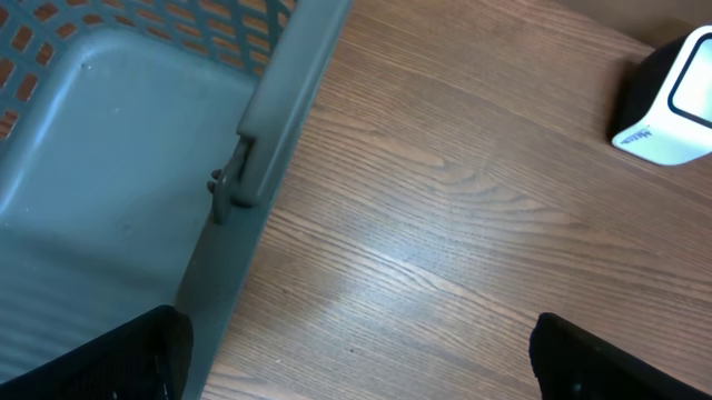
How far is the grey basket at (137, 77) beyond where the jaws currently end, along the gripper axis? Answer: 326 millimeters
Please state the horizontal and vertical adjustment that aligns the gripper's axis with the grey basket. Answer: left by 232 millimeters, then up by 24 millimeters
